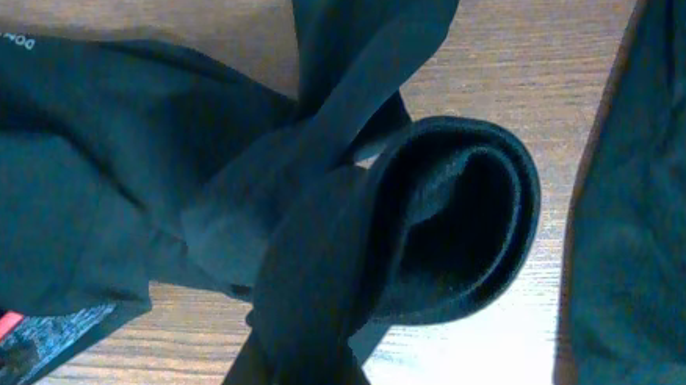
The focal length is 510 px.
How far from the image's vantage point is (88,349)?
0.342 metres

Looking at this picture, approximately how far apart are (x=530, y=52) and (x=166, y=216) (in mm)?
256

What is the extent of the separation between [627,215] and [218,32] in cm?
28.9

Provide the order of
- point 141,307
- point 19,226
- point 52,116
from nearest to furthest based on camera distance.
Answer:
point 19,226
point 52,116
point 141,307

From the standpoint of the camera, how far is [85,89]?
1.031ft

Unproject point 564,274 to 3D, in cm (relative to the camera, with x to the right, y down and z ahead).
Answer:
(14.1, 5.2, 34.4)

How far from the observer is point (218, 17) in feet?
1.088

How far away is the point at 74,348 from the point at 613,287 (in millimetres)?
351

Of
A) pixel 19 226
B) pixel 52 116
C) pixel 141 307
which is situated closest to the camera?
pixel 19 226

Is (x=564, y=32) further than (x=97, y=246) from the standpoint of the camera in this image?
Yes

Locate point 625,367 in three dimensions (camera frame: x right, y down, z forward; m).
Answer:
(0.172, 0.107, 0.334)

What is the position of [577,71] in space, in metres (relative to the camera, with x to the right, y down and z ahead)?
(0.150, -0.079, 0.338)

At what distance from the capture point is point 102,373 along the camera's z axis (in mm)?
343

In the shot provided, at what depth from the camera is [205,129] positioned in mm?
319

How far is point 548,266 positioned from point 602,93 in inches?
4.61

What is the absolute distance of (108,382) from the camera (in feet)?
1.126

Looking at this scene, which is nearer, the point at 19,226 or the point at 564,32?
the point at 19,226

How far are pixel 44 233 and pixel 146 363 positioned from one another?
0.115m

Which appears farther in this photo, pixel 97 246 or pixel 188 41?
pixel 188 41

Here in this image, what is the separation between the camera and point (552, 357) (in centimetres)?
34.7

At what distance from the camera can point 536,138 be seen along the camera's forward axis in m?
0.340

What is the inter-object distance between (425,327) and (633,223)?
14.6 centimetres

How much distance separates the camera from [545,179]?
341mm
